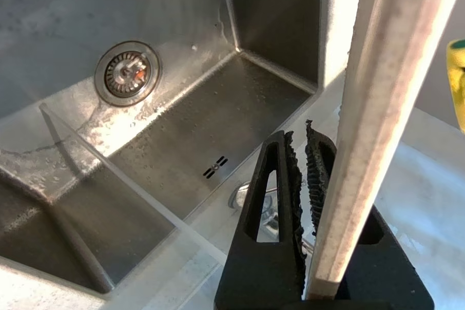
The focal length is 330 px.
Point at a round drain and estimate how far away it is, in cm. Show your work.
Position in the image: (126, 76)
Opposite edges: (102, 98), (151, 49)
Size in pixels = √((151 − 102)² + (98 − 49)²) = 69 px
Physical size ≈ 11.5 cm
Depth = focal length × physical size ÷ size in pixels = 330 × 11.5 ÷ 69 = 55.0 cm
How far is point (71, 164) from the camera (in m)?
0.55
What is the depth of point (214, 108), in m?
0.65
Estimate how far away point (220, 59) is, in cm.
69.0
